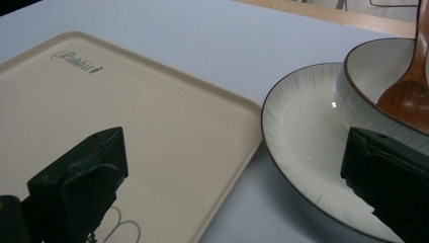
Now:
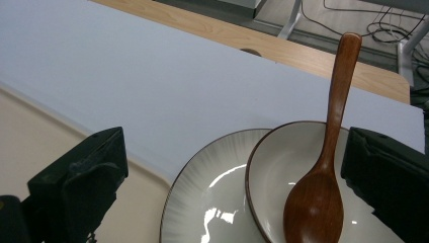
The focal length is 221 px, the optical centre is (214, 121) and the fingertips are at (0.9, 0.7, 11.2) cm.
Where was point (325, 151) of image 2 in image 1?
[415, 60]
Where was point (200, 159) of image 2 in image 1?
[285, 85]
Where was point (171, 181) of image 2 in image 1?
[261, 103]
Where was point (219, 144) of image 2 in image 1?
[300, 73]
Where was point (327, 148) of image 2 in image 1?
[417, 58]
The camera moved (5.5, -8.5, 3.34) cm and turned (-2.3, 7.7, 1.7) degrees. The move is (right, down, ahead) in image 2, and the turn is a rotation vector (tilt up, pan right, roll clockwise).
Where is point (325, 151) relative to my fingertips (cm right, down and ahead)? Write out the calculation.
In image 1: (415, 60)
Lens distortion: small
With the camera's turn undone = (415, 60) rotated by (2.3, -7.7, -1.7) degrees = (367, 52)
Shift in y = 52 − 151 = -99 px
Pixels from centre = 52 − 121 = -69 px
Depth = (focal length × move down − pixels from centre × move ahead) / shift = (221 × (-8.5) − (-69) × 3.34) / (-99) = (-1878.5 − (-230.46)) / (-99) = -1648.04 / (-99) = 16.6 cm
Right of the camera = (x − centre x) × depth / focal length = (325 − 214) × 16.6 / 221 = 8.3 cm
Down from the camera = (y − centre y) × depth / focal length = (151 − 121) × 16.6 / 221 = 2.3 cm
Offset = (right, down, depth) − fingertips = (8.3, 2.3, 16.6) − (0.9, 0.7, 11.2) = (7.4, 1.6, 5.4) cm
Is that point where the fingertips would close? no
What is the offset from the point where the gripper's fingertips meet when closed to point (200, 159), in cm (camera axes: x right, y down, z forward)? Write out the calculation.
In image 1: (285, 85)
Lens distortion: small
With the camera's turn undone = (285, 85) rotated by (2.3, -7.7, -1.7) degrees = (253, 76)
Shift in y = 76 − 159 = -83 px
Pixels from centre = 76 − 121 = -45 px
Depth = (focal length × move down − pixels from centre × move ahead) / shift = (221 × (-8.5) − (-45) × 3.34) / (-83) = (-1878.5 − (-150.3)) / (-83) = -1728.2 / (-83) = 20.8 cm
Right of the camera = (x − centre x) × depth / focal length = (200 − 214) × 20.8 / 221 = -1.3 cm
Down from the camera = (y − centre y) × depth / focal length = (159 − 121) × 20.8 / 221 = 3.6 cm
Offset = (right, down, depth) − fingertips = (-1.3, 3.6, 20.8) − (0.9, 0.7, 11.2) = (-2.2, 2.9, 9.6) cm
Is that point where the fingertips would close? no
